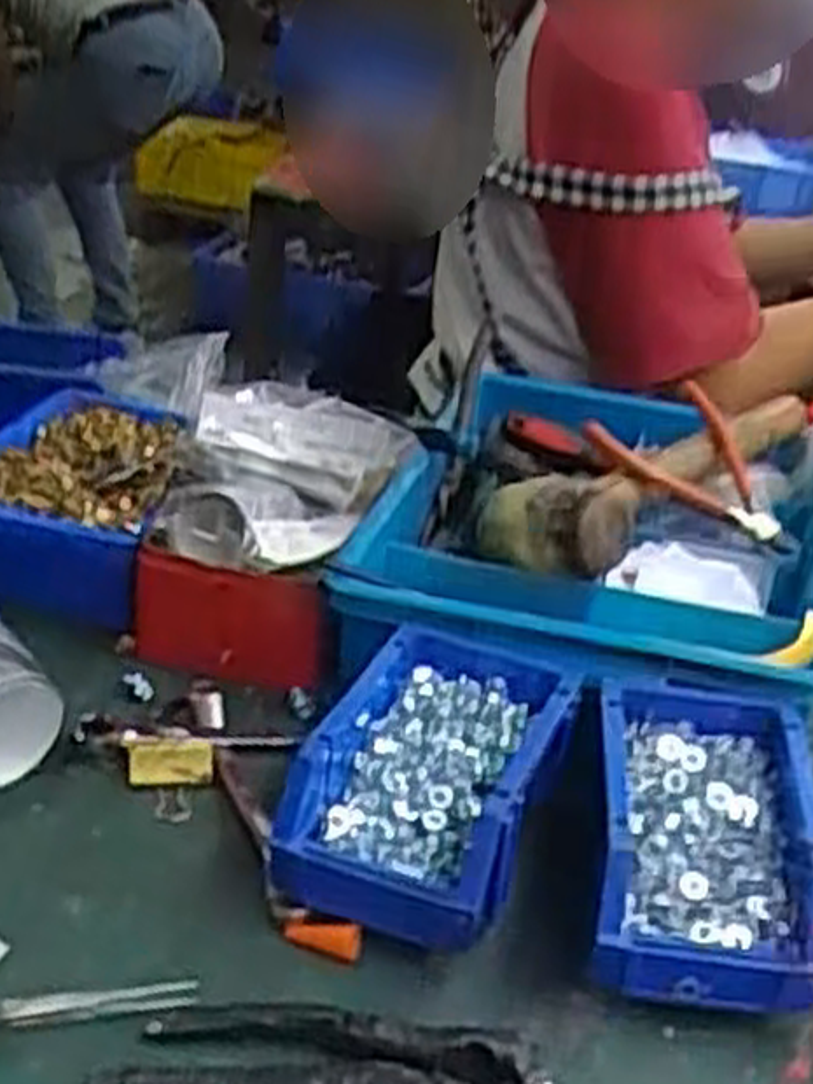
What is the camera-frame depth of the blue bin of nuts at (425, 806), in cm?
68.7
